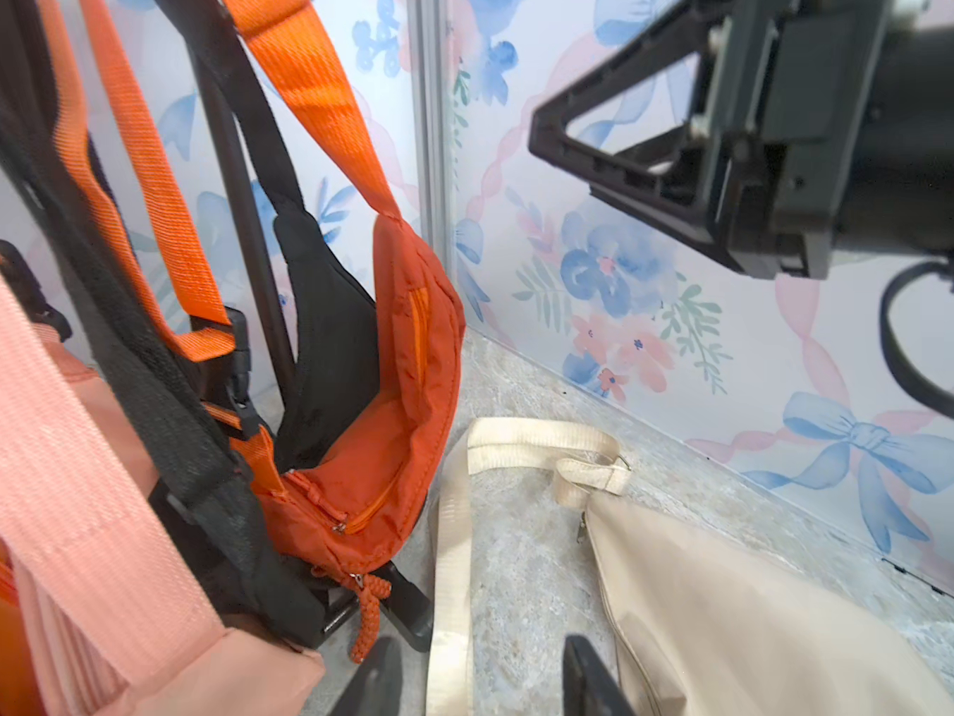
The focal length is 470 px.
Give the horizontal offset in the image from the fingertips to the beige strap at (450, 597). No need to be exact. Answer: Roughly 3 cm left.
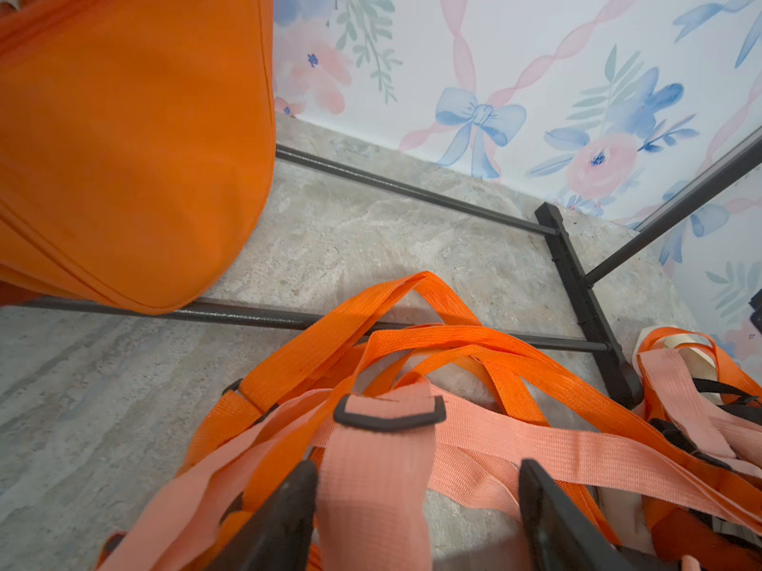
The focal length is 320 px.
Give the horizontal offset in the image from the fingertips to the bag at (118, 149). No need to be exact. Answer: Roughly 17 cm left.
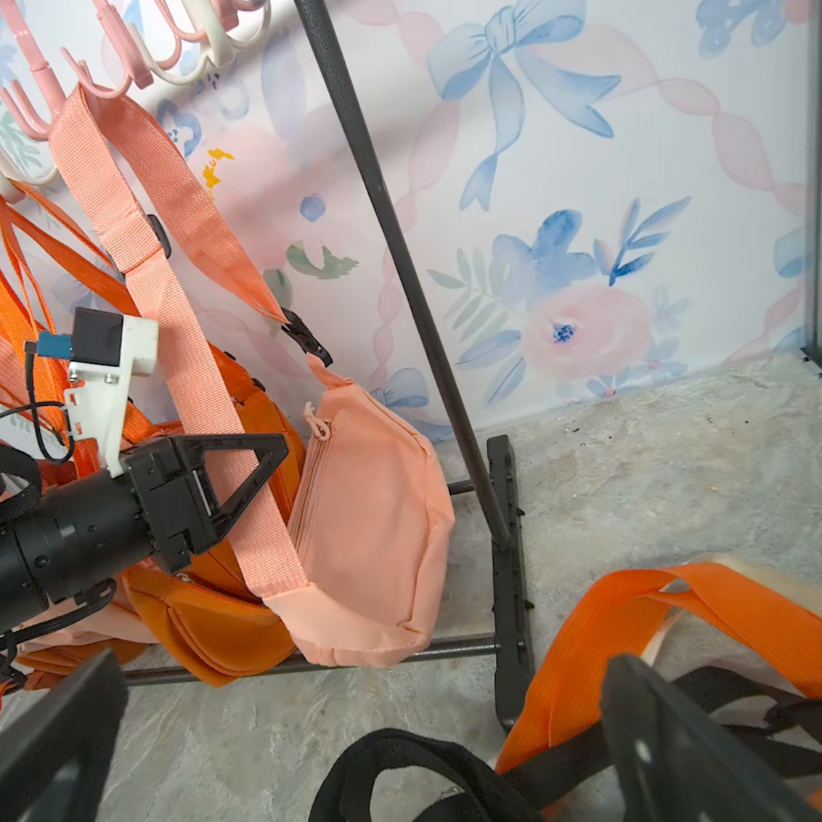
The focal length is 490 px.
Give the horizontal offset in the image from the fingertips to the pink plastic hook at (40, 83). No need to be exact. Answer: Roughly 21 cm left.
